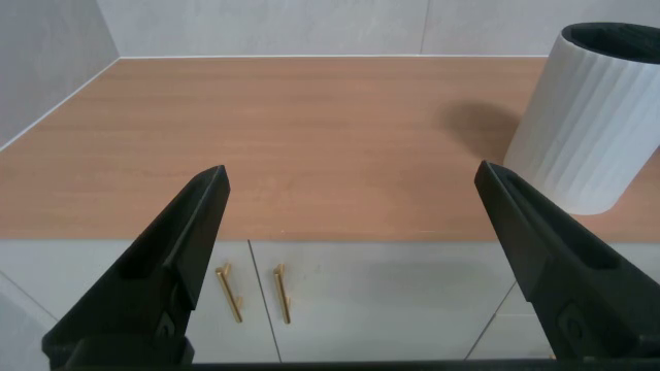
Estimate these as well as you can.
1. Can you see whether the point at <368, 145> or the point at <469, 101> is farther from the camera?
The point at <469, 101> sits farther back.
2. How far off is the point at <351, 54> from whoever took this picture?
85.7 cm or so.
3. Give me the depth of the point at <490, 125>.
The camera is 60.2 cm from the point at <490, 125>.
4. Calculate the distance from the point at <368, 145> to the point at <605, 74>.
The distance is about 30.9 cm.
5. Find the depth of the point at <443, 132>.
It's roughly 58.4 cm from the lens.
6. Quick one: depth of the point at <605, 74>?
Somewhere near 33.3 cm.
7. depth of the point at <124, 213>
I'd estimate 43.3 cm.
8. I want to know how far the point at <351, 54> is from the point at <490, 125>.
Close to 41.8 cm.
